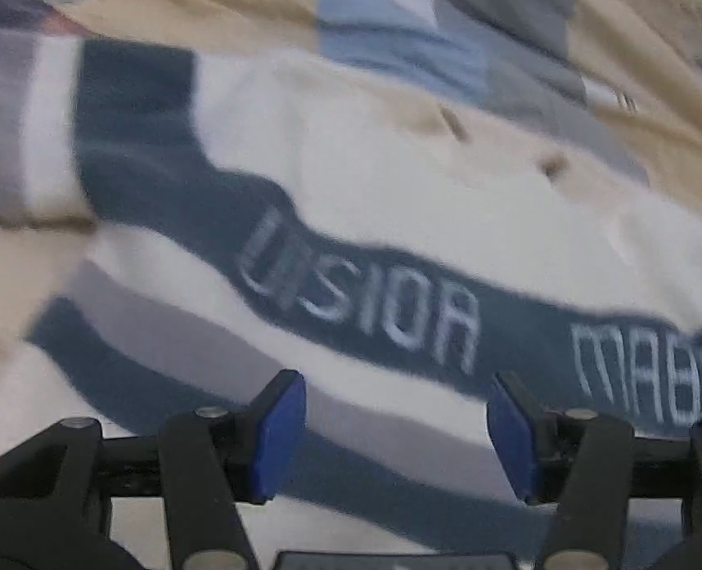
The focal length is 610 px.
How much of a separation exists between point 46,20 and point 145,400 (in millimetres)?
354

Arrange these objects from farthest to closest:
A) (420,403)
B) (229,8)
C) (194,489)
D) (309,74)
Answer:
(229,8), (309,74), (420,403), (194,489)

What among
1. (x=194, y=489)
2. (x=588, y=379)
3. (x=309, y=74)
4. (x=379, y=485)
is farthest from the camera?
(x=309, y=74)

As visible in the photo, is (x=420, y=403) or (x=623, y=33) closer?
(x=420, y=403)

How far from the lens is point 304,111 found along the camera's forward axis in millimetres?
428

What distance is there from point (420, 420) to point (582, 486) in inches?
7.41

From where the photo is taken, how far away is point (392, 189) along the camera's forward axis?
0.39 metres

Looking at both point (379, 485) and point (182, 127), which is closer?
point (379, 485)

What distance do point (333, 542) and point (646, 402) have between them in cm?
19.5

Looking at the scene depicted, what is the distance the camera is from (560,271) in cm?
37.2

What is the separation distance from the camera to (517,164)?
1.457 ft

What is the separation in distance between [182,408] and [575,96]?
543 mm

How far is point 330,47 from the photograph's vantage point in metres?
0.56

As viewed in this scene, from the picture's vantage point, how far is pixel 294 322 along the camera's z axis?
28.3 centimetres

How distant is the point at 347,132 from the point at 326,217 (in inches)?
3.95

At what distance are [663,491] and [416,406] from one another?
17.8 cm

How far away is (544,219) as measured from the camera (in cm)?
40.5

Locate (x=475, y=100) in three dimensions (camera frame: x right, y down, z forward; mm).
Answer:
(117, -174, 554)

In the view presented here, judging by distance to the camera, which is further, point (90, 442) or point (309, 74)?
point (309, 74)

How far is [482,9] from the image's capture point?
0.62m

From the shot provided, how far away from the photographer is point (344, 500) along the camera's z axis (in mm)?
226

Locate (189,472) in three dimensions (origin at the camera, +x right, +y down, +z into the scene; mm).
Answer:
(-24, 27, 84)

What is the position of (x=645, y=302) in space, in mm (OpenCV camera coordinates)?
(191, 14, 369)
